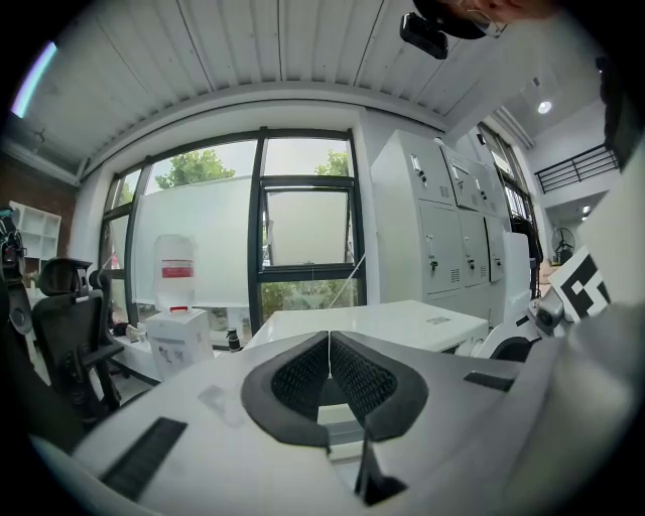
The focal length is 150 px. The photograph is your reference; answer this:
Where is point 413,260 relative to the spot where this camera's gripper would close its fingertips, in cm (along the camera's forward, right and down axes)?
(55.0, 40.3, -4.1)

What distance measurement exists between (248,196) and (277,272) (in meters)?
0.749

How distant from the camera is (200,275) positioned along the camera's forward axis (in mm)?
1142

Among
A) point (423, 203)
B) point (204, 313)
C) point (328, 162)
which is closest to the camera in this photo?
point (423, 203)

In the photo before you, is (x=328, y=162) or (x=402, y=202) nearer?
(x=402, y=202)

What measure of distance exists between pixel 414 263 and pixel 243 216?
4.364 feet

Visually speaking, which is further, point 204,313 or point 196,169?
point 196,169

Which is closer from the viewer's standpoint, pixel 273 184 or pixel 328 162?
pixel 273 184

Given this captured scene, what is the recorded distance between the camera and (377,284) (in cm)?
105.2

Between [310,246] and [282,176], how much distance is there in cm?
68.6

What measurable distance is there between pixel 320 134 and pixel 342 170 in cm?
50.0

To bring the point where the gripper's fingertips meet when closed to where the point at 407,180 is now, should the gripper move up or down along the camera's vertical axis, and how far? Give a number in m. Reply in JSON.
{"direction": "up", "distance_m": 0.434}

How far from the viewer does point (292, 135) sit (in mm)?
1324

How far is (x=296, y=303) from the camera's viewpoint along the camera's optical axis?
4.350 ft

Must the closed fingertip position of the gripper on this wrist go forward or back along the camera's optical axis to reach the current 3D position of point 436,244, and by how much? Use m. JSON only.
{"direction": "forward", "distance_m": 0.515}

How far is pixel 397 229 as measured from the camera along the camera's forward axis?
78.4 centimetres

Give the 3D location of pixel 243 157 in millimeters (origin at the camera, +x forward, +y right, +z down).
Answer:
(1256, -830, -1007)

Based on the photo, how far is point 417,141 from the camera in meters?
0.666

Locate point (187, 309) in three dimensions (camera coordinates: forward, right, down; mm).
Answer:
(684, -808, 304)

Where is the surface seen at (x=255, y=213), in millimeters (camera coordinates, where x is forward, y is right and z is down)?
(1158, -580, -368)

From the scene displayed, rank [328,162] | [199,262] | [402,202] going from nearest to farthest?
[402,202], [199,262], [328,162]

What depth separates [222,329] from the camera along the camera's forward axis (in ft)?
3.988

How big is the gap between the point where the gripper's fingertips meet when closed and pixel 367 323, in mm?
205

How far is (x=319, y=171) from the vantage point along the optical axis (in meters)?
1.365

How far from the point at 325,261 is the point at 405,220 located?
0.831 meters

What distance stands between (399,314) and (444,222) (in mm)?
623

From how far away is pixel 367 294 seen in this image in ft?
4.078
